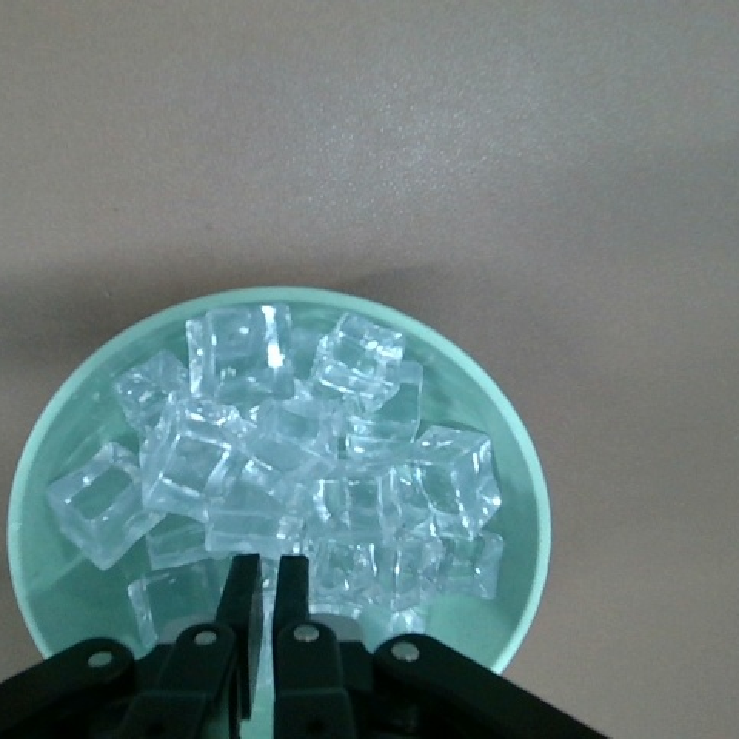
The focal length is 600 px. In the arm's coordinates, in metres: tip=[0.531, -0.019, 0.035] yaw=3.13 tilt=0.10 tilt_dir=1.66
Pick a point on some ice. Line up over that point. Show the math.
Ice: pixel (96, 504)
Where the gripper would land: (275, 520)
Error right in the image ≈ -0.047 m
Error up in the image ≈ 0.023 m
Image right, in the arm's axes = (cos(yaw), sin(yaw)) = (cos(3.13), sin(3.13)) = (-1.000, 0.012)
Image up, in the arm's axes = (-sin(yaw), cos(yaw)) = (-0.012, -1.000)
Move = error right × image right + error up × image up = -0.047 × (-1.000, 0.012) + 0.023 × (-0.012, -1.000) = (0.047, -0.024) m
New position = tip + move = (0.531, -0.019) + (0.047, -0.024) = (0.578, -0.043) m
Distance to move = √(0.047² + (-0.024)²) = 0.053 m
Lined up to begin with (within 0.02 m)? 0.053 ≥ 0.02, so no
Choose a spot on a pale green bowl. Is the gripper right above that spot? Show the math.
Pale green bowl: pixel (71, 601)
Where the gripper would land: (275, 520)
Error right in the image ≈ -0.054 m
Error up in the image ≈ -0.002 m
Image right, in the arm's axes = (cos(yaw), sin(yaw)) = (cos(3.13), sin(3.13)) = (-1.000, 0.012)
Image up, in the arm's axes = (-sin(yaw), cos(yaw)) = (-0.012, -1.000)
Move = error right × image right + error up × image up = -0.054 × (-1.000, 0.012) + (-0.002) × (-0.012, -1.000) = (0.054, 0.001) m
New position = tip + move = (0.531, -0.019) + (0.054, 0.001) = (0.585, -0.018) m
Distance to move = √(0.054² + 0.001²) = 0.054 m
Lined up (within 0.02 m)? 0.054 ≥ 0.02, so no
